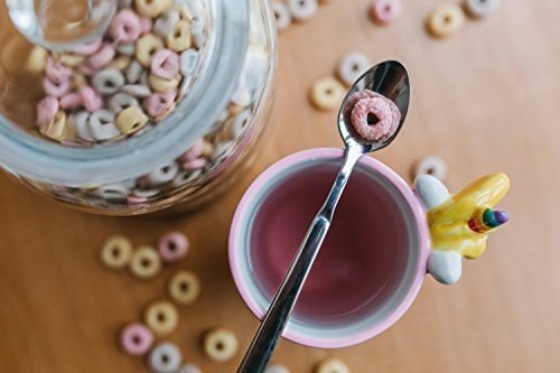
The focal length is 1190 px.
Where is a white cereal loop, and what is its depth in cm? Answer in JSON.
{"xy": [353, 67], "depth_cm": 50.7}
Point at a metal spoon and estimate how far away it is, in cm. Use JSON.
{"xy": [314, 240], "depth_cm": 44.5}
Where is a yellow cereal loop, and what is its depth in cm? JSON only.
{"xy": [446, 20], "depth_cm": 51.0}
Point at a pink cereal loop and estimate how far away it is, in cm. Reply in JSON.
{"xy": [364, 117], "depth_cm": 46.2}
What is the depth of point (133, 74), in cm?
42.2
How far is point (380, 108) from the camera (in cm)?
46.1
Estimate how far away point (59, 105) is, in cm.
41.9
